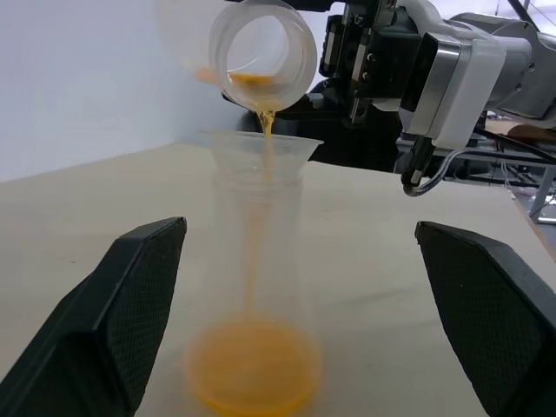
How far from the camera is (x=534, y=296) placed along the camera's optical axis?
6.1 cm

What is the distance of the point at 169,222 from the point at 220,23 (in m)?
0.115

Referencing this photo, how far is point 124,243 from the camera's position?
2.84 inches

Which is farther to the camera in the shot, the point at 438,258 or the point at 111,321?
the point at 438,258

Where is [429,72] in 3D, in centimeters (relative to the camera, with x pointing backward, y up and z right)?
(-15.5, 6.3, 6.9)

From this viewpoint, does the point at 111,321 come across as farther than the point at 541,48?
No

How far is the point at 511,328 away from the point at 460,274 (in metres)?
0.017

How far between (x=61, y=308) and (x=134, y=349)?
16 mm

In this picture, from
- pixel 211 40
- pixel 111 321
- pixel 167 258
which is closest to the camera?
pixel 111 321

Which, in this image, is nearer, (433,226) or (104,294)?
(104,294)

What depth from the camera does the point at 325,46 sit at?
19.9 centimetres

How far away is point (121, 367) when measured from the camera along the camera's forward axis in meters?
0.062

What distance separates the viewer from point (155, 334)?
7.6 centimetres

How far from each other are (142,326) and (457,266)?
2.81 inches

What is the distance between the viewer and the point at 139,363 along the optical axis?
2.68 inches

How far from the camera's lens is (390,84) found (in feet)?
0.571

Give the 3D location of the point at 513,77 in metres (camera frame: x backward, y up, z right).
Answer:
(-0.206, 0.081, 0.144)

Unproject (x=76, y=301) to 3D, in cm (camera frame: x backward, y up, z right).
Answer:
(-5.8, -1.6, -3.5)

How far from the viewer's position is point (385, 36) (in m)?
0.162

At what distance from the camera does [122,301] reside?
6.2 centimetres

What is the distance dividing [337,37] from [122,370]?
0.613 ft

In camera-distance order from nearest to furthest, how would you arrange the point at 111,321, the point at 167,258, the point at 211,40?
1. the point at 111,321
2. the point at 167,258
3. the point at 211,40
